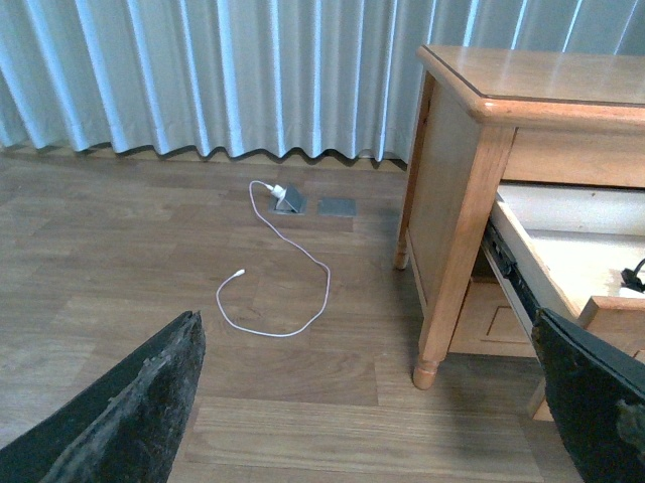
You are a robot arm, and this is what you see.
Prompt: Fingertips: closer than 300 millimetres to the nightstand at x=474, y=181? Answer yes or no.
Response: no

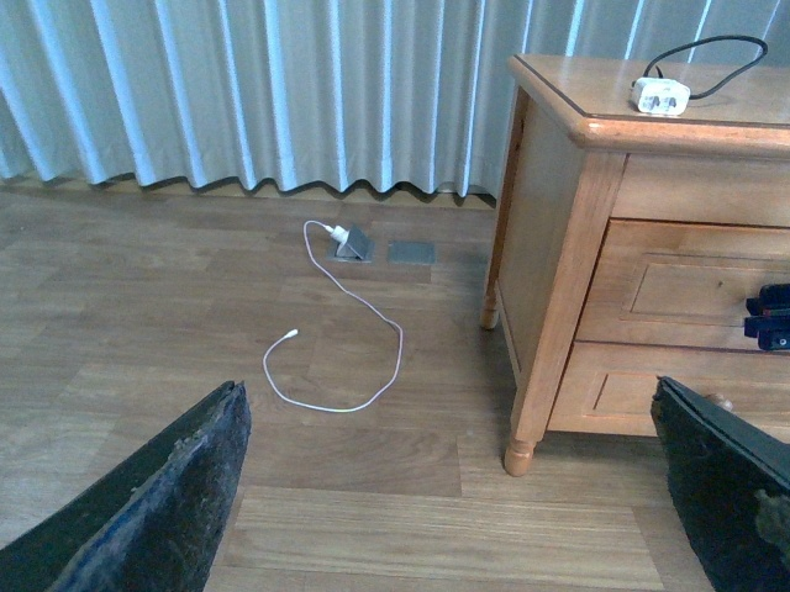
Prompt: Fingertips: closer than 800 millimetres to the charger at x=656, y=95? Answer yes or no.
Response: yes

